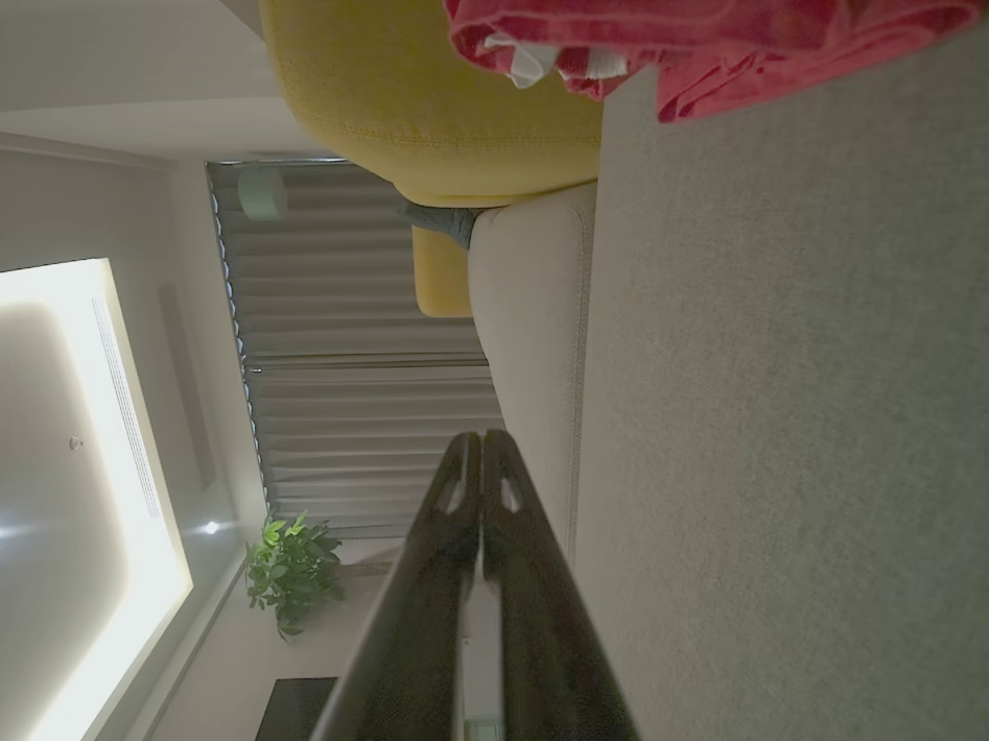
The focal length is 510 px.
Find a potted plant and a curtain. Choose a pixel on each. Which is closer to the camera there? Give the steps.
Potted plant: at (288, 568), depth ≈ 353.6 cm
Curtain: at (350, 334), depth ≈ 389.3 cm
Depths: 353.6 < 389.3
Answer: potted plant
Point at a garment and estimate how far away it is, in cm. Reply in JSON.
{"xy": [705, 38], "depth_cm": 10.0}
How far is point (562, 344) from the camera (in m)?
0.668
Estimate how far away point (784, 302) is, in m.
0.168
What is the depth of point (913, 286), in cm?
12.4
